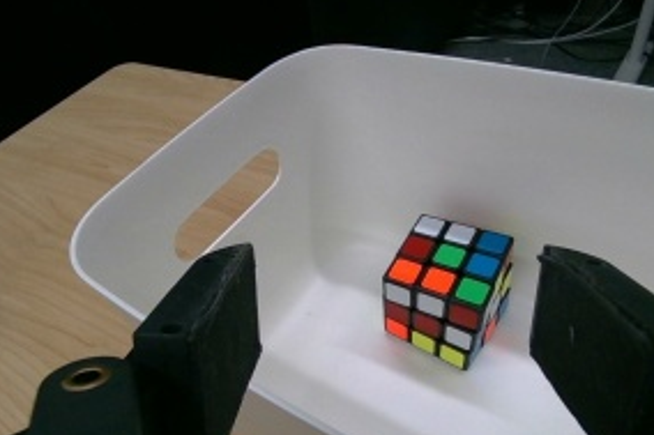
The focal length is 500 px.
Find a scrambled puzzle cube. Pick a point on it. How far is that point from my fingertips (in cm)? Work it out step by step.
Where the fingertips would meet: pixel (395, 293), depth ≈ 11.2 cm
Scrambled puzzle cube: pixel (450, 270), depth ≈ 26.7 cm
Forward = object depth - fingertip depth = 26.7 - 11.2 = 15.5 cm
Right of the fingertips ≈ 4.1 cm
Down from the fingertips ≈ -0.3 cm
Straight-line distance = sqrt(forward^2 + right^2 + down^2) = sqrt(15.5^2 + 4.1^2 + (-0.3)^2) = 16.0 cm
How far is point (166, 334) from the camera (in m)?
0.07
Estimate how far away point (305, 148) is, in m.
0.30
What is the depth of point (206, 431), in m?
0.07
